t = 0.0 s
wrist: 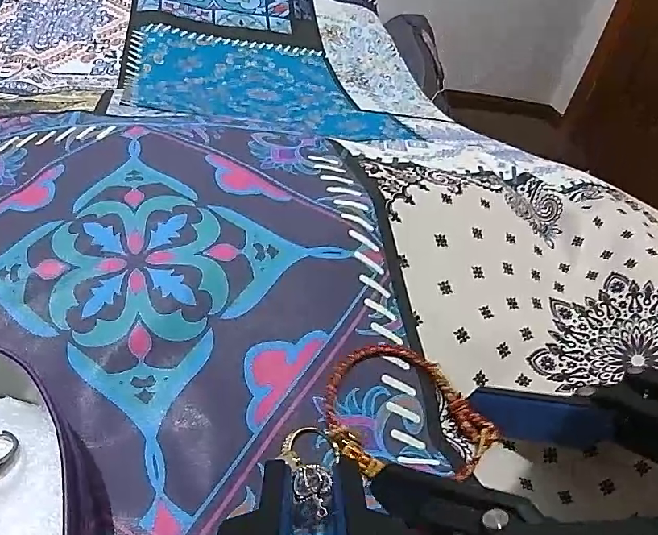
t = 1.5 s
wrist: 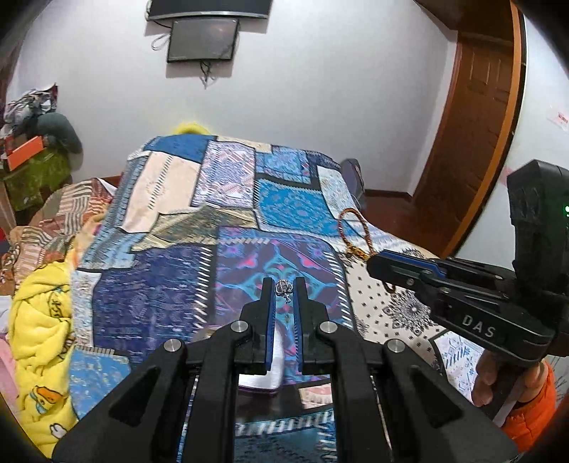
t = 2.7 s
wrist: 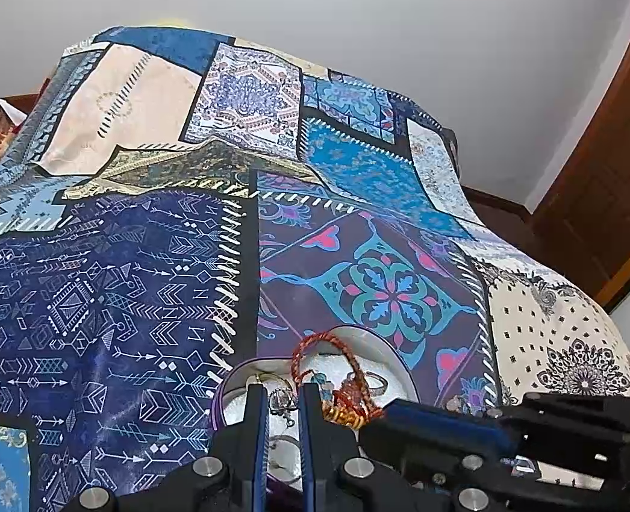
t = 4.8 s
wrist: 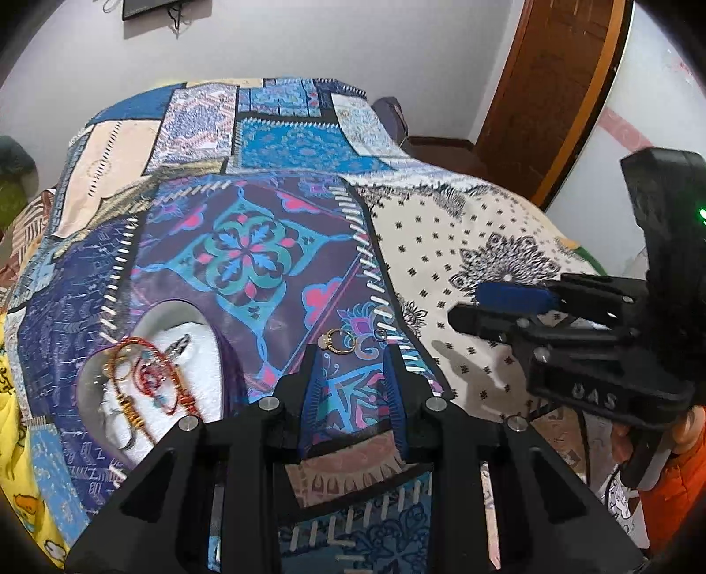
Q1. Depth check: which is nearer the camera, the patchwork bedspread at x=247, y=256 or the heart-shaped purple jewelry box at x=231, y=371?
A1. the heart-shaped purple jewelry box

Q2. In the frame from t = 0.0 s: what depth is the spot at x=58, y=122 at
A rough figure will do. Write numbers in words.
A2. nine inches

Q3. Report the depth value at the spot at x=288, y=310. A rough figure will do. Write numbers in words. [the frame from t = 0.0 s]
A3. seven inches

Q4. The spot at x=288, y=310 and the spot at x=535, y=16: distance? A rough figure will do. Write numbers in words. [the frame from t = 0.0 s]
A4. seventy-seven inches

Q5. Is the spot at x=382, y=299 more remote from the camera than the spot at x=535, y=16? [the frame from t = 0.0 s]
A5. no

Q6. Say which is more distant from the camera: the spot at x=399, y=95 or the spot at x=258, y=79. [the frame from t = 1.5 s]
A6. the spot at x=399, y=95

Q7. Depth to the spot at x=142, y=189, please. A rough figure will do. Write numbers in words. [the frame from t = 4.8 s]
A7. nine inches

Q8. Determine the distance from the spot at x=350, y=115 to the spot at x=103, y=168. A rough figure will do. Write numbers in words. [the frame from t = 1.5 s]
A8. seventy-three inches

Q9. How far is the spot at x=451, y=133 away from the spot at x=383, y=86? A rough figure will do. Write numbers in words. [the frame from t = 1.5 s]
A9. thirty-one inches

